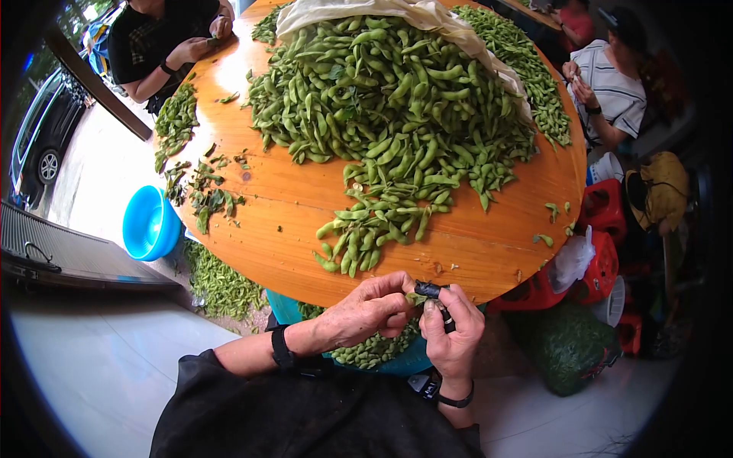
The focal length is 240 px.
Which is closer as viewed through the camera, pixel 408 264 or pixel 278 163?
pixel 408 264

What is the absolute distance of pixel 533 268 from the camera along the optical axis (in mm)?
321

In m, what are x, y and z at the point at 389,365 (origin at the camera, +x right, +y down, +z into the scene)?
(0.065, 0.273, 0.361)

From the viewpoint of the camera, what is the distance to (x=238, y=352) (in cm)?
25.2

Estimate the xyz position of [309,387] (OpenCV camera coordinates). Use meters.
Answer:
(-0.056, 0.215, 0.231)

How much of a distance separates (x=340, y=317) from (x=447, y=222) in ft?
0.698

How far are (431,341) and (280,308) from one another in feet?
0.826

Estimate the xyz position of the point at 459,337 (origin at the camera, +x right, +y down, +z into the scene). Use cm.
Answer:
(11.5, 13.4, 21.4)

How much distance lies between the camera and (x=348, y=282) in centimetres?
31.6

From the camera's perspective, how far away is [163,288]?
0.959 metres

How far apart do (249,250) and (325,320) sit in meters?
0.159

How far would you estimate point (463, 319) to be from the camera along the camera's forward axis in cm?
21.6

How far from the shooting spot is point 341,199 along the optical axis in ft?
1.129

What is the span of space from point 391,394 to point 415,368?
113 mm

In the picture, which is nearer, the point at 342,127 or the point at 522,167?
the point at 342,127

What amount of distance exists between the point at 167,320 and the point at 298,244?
1.206m

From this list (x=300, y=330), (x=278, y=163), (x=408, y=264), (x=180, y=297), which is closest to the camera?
(x=300, y=330)

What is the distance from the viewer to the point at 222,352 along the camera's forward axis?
25.3cm

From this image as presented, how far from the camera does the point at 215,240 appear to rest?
322mm

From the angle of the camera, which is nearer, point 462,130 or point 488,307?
point 462,130

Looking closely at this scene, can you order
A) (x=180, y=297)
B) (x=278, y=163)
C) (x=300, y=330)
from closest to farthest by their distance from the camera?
(x=300, y=330) → (x=278, y=163) → (x=180, y=297)

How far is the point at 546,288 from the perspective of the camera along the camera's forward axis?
24.01 inches

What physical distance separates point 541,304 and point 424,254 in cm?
74.4
